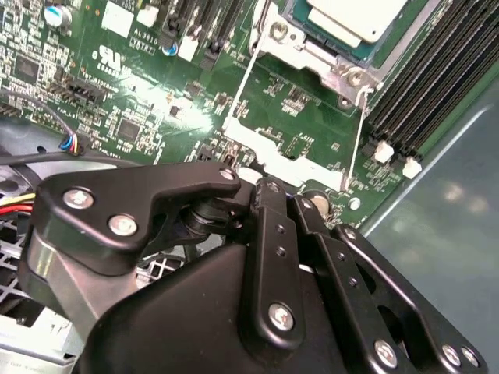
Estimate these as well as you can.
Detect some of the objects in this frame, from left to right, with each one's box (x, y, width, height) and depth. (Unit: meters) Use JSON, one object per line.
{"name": "green circuit board", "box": [0, 0, 404, 227], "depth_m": 0.172}
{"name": "black cable", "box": [0, 152, 141, 16], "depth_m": 0.170}
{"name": "black cable", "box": [0, 89, 76, 47], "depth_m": 0.159}
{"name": "black cable", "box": [0, 145, 41, 46], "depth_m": 0.172}
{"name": "black square chip", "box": [13, 54, 27, 31], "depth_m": 0.161}
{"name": "black square chip", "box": [117, 118, 23, 25], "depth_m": 0.178}
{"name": "black memory slot", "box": [159, 0, 38, 49], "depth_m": 0.137}
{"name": "black memory slot", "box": [200, 0, 45, 70], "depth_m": 0.142}
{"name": "black memory slot", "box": [368, 0, 106, 128], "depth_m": 0.148}
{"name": "black memory slot", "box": [389, 9, 97, 133], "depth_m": 0.166}
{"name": "black memory slot", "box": [391, 13, 103, 130], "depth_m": 0.155}
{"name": "black memory slot", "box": [409, 44, 90, 107], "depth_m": 0.160}

